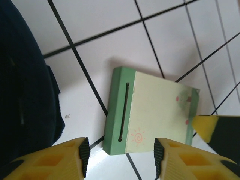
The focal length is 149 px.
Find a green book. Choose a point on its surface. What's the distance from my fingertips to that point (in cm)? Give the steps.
Where the fingertips would meet: pixel (121, 144), depth ≈ 9.4 cm
Green book: pixel (157, 112), depth ≈ 18.4 cm
Ahead = object depth − fingertip depth = 18.4 − 9.4 = 9.0 cm
Right of the fingertips ≈ 4.6 cm
Down from the fingertips ≈ -0.7 cm
Distance = √(ahead² + right² + down²) = √(9.0² + 4.6² + (-0.7)²) = 10.1 cm
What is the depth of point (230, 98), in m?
0.315
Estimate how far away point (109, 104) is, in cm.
16.4
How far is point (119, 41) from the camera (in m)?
0.172
